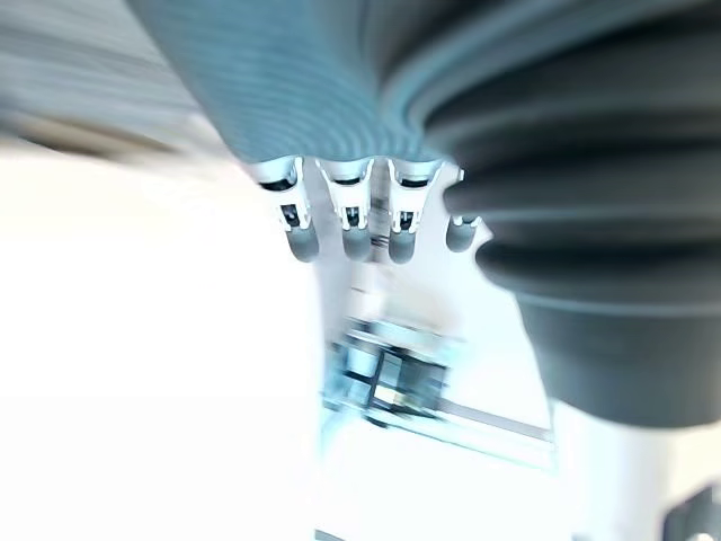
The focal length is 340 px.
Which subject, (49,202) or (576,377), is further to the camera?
(49,202)

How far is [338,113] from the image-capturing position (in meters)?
0.075

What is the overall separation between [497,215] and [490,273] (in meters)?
0.018

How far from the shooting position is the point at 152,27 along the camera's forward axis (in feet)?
0.203

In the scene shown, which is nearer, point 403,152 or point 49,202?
point 403,152

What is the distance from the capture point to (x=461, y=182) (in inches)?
2.91

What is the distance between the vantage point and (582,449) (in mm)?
91

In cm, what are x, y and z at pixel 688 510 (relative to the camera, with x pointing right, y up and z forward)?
(8.7, -6.2, 9.1)

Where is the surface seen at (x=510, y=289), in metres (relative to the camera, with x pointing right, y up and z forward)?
(0.032, -0.002, 0.076)

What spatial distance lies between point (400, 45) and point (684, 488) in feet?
0.381

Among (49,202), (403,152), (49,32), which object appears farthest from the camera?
(49,202)

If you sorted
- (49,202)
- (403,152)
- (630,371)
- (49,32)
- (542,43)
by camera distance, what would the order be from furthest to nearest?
1. (49,202)
2. (49,32)
3. (403,152)
4. (630,371)
5. (542,43)

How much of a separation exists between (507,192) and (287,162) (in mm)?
75

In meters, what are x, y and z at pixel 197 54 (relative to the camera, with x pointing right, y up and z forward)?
(-0.032, 0.043, 0.065)

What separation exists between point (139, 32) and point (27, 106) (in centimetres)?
9.7

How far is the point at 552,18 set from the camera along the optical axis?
0.145 feet

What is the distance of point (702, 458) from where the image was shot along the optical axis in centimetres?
7.7

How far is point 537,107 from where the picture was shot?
5.2 cm

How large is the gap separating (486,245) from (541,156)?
0.032 meters

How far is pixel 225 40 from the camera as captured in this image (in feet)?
0.200

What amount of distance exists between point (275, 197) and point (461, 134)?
0.085 metres

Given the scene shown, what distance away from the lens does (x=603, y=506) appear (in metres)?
0.093

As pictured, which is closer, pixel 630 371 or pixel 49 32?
pixel 630 371
